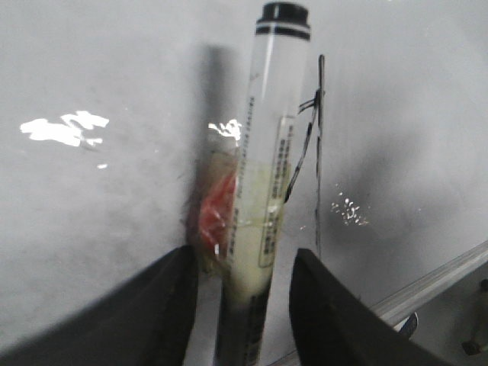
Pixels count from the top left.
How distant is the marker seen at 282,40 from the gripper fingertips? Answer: Roughly 6.9 cm.
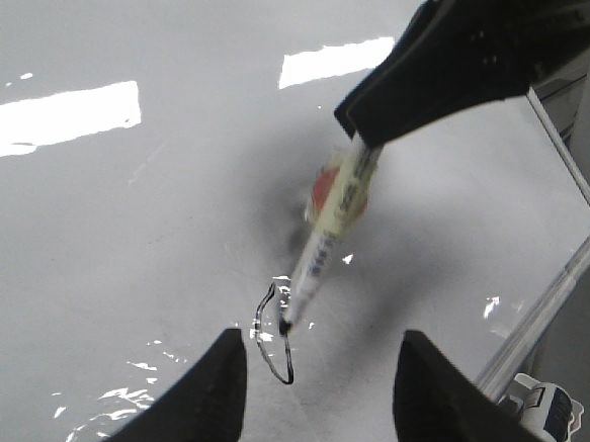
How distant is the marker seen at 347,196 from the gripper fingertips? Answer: Roughly 11.9 cm.
